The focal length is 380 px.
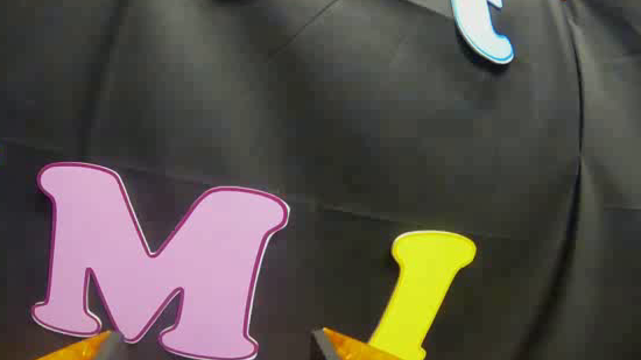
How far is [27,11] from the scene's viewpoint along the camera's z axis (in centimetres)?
39.6

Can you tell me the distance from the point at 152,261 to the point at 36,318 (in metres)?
0.249

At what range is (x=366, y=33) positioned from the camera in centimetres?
53.5

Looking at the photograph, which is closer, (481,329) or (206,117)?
(206,117)

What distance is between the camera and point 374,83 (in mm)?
540

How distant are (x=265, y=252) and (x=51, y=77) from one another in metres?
0.435

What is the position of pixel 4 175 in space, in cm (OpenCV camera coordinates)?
(-46.5, -0.6, 40.7)

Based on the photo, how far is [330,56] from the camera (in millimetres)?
519

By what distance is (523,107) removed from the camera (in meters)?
0.633

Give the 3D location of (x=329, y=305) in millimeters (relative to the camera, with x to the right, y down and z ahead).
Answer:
(23, 220, 553)

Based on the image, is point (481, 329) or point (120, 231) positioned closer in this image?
point (120, 231)

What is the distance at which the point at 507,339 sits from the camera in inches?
26.90

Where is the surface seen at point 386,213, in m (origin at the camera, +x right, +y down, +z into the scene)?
(0.102, 0.057, 0.561)

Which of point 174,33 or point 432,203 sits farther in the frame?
point 432,203

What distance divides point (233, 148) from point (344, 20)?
281 millimetres

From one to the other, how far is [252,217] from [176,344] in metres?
0.257

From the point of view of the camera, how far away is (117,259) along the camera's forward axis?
0.453m

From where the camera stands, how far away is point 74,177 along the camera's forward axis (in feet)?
1.418

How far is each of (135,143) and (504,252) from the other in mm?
670

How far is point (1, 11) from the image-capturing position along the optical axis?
37.9cm

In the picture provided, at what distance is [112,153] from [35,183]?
0.140 m
